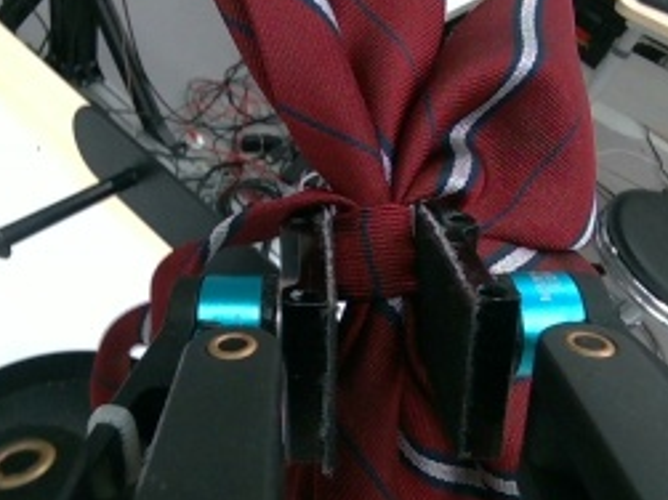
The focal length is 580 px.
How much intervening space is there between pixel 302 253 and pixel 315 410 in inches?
0.96

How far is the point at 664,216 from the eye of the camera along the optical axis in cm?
102.4

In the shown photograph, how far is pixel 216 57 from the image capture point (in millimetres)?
1766

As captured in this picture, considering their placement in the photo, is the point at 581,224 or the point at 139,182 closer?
the point at 581,224

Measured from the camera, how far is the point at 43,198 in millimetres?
371

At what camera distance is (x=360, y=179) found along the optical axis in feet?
0.35

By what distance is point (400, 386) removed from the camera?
0.336 ft

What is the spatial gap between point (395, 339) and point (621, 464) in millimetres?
55

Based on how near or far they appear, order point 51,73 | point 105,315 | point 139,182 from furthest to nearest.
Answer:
point 51,73
point 105,315
point 139,182

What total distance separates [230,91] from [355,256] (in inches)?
62.72

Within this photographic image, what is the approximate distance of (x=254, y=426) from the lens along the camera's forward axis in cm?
5.5

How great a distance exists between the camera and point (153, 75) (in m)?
1.60

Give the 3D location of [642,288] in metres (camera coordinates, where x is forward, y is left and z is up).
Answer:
(0.906, -0.474, -0.059)

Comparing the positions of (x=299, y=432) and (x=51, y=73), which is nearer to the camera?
(x=299, y=432)

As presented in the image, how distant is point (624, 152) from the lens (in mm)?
2104

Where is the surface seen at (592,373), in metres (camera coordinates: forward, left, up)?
(0.064, -0.028, -0.013)

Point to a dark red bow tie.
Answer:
(376, 86)

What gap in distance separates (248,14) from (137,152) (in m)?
0.07
